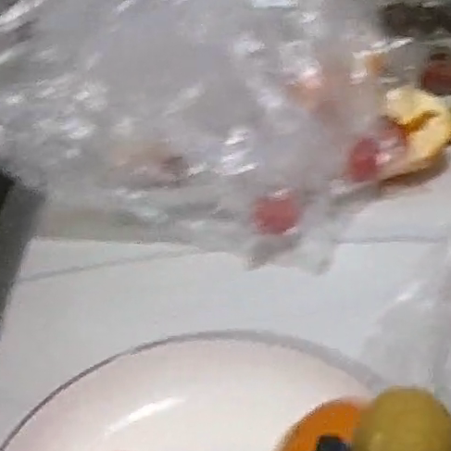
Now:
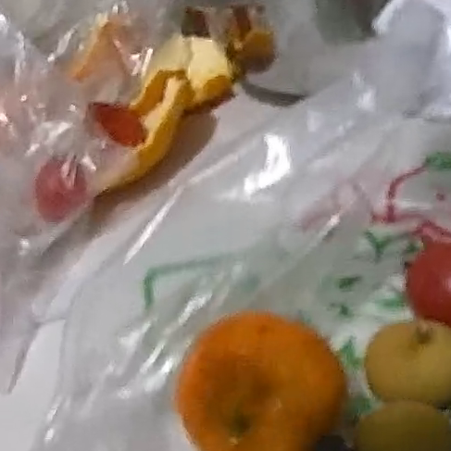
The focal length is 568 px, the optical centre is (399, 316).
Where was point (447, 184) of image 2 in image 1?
out of view
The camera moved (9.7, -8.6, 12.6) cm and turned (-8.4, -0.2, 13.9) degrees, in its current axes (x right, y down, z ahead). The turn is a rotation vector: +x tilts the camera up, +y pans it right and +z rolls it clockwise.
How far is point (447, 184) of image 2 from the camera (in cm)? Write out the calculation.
Match in image 1: out of view, so can't triangulate
Estimated depth ≈ 15.0 cm
